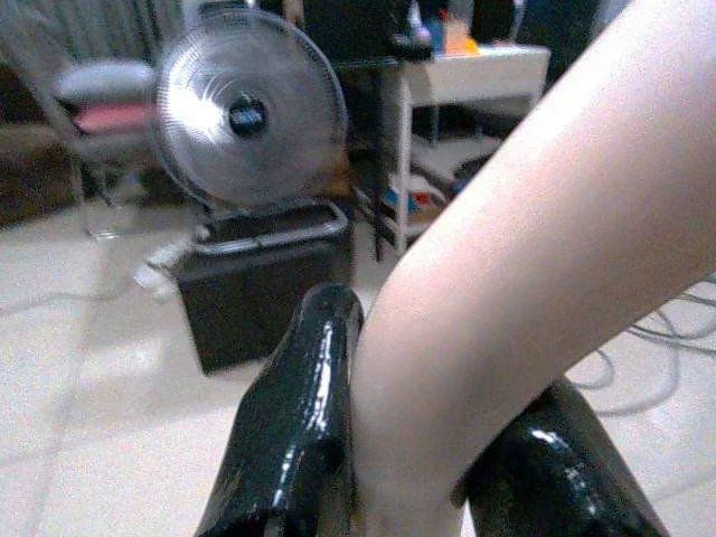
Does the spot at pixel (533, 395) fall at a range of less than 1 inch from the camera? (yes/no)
No
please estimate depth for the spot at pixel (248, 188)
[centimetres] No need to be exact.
101 centimetres
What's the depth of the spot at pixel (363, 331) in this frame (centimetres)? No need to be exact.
7 centimetres
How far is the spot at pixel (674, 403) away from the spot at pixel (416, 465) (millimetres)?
1202 millimetres
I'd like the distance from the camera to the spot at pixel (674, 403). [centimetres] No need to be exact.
100 centimetres
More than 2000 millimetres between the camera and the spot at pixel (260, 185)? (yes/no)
No
